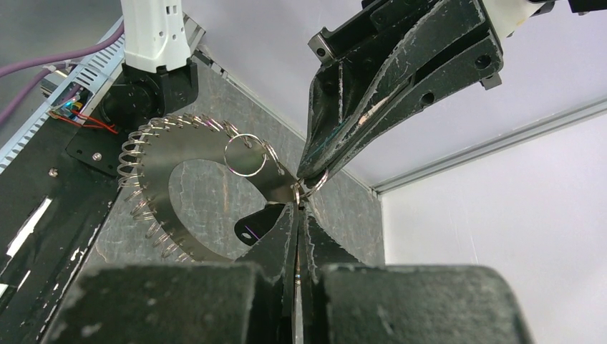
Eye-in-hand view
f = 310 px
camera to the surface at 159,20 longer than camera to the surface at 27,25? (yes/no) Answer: no
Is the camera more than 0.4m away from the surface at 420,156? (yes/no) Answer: yes
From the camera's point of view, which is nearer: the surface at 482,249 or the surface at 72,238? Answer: surface at 72,238
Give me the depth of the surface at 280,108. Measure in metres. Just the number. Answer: 0.834
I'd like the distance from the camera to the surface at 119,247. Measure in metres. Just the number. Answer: 0.404
